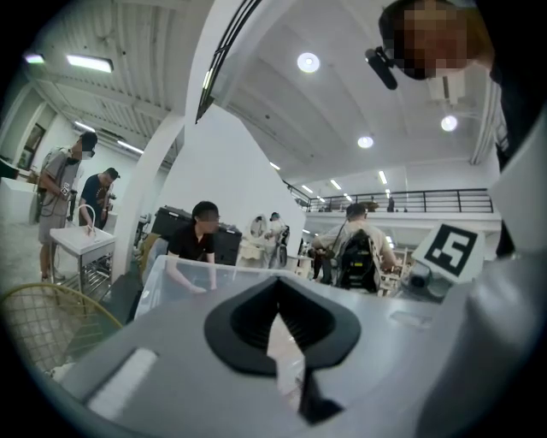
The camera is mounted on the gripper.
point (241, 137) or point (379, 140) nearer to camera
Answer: point (241, 137)
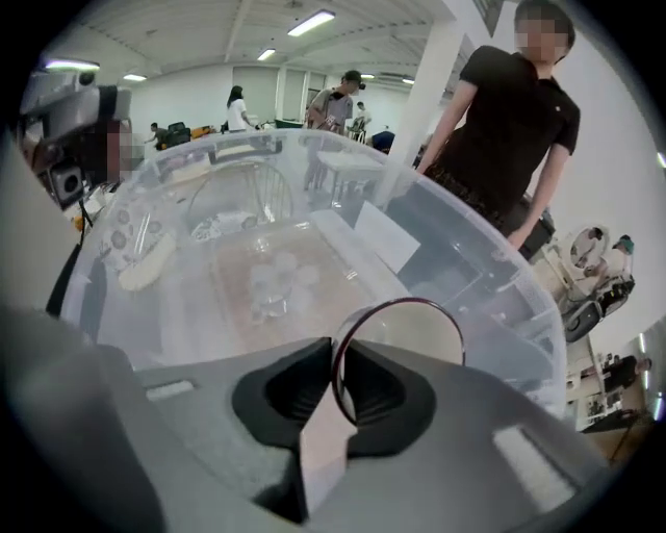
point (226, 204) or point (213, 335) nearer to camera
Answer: point (213, 335)
